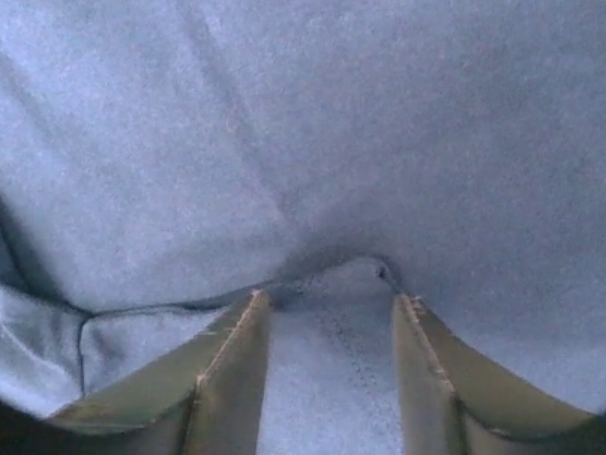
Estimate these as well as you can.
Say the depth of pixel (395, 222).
approx. 14.3 centimeters

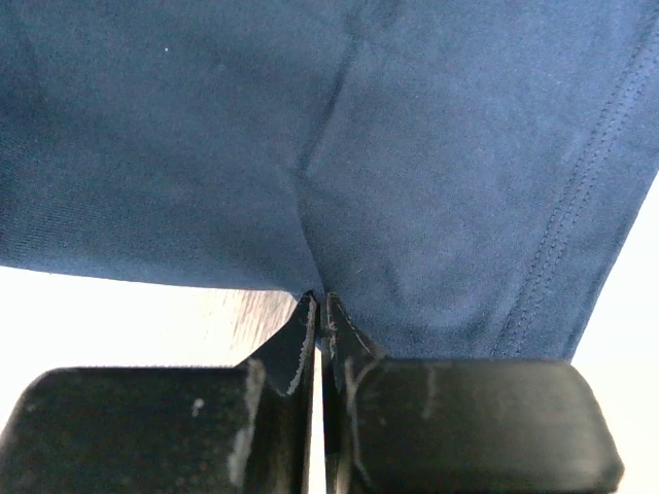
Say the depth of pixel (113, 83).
approx. 14.7 centimeters

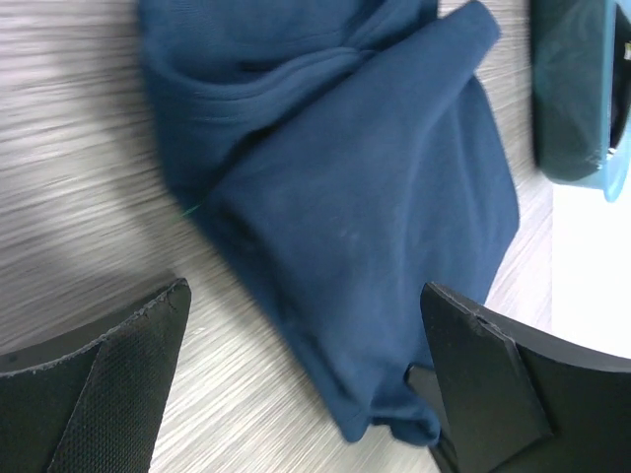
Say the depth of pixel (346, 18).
approx. 19.3 centimeters

